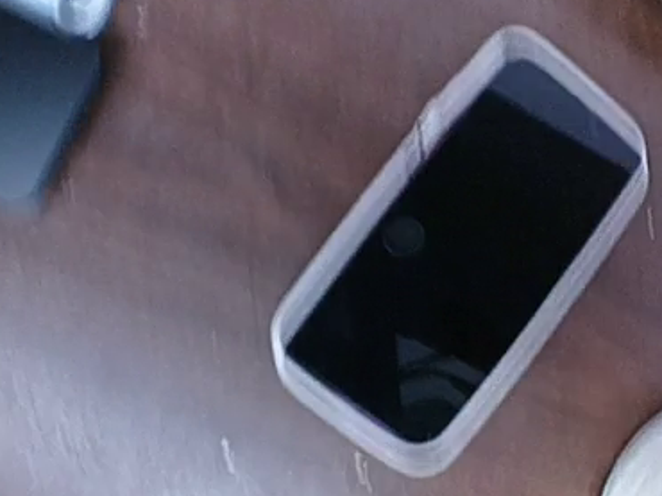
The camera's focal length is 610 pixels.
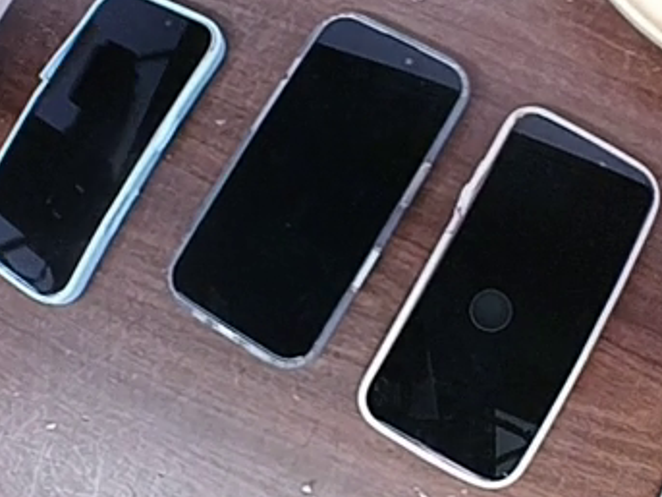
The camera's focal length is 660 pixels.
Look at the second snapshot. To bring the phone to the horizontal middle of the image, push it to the left.
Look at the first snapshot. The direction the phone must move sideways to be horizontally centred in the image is left.
